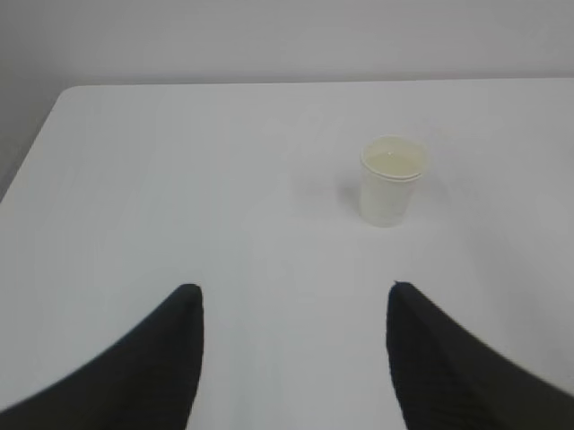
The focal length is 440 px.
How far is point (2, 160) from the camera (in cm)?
82.4
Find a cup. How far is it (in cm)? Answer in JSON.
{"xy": [393, 161], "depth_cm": 49.4}
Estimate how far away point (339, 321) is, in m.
0.415
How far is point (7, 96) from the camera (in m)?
0.734
